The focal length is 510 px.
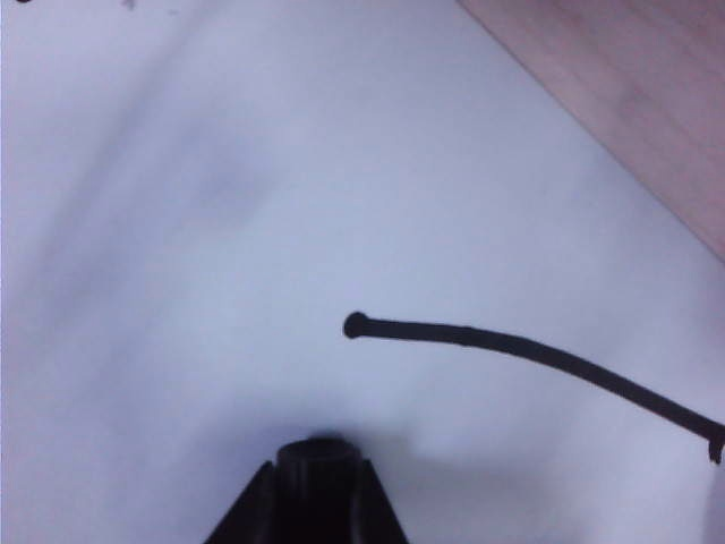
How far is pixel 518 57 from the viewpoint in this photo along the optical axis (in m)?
0.11

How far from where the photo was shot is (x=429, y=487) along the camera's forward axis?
10.5cm

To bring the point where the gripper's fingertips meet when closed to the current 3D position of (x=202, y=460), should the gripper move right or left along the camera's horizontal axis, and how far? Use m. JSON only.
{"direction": "left", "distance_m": 0.025}

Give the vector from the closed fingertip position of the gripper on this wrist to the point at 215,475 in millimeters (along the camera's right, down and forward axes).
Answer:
(-23, 5, 11)

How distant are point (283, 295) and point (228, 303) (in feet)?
0.04

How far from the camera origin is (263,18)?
0.353 feet

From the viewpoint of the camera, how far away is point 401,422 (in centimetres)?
10.5

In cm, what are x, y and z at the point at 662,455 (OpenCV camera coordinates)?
(5.9, 3.7, 10.4)

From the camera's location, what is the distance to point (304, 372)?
106 mm

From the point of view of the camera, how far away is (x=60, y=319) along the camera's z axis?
0.11 meters

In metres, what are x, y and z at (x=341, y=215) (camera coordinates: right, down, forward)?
(-0.006, -0.011, 0.106)

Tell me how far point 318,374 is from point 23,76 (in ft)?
0.29

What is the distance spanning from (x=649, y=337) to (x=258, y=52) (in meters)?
0.10

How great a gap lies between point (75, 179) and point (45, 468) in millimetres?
61

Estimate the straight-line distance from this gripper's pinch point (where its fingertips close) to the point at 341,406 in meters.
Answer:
0.01

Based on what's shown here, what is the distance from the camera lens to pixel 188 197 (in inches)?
4.24

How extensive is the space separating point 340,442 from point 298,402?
0.042ft

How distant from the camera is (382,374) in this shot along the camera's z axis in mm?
106

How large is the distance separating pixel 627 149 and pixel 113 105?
10.6cm

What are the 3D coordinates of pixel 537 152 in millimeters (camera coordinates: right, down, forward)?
(34, -24, 105)

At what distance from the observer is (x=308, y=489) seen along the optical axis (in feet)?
0.30
